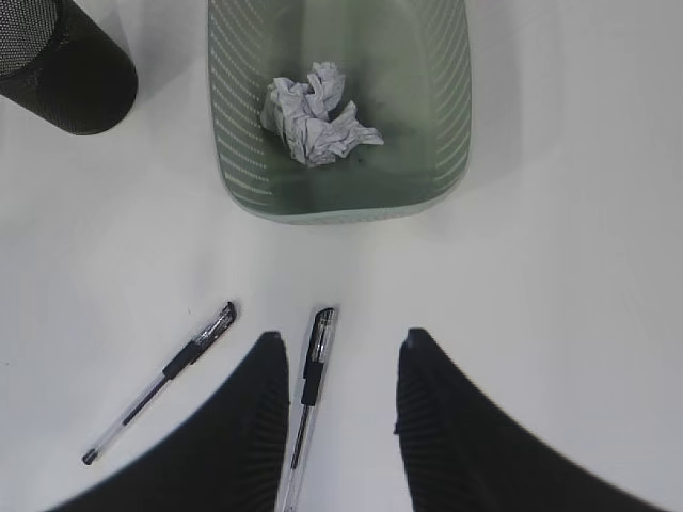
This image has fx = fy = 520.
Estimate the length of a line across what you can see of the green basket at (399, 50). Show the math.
Actual size: about 15.4 cm
Edge pixels: (212, 112), (471, 112)
Size in the image = 471 - 212 = 259 px
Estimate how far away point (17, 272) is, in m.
0.409
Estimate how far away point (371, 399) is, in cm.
36.9
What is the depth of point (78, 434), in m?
0.385
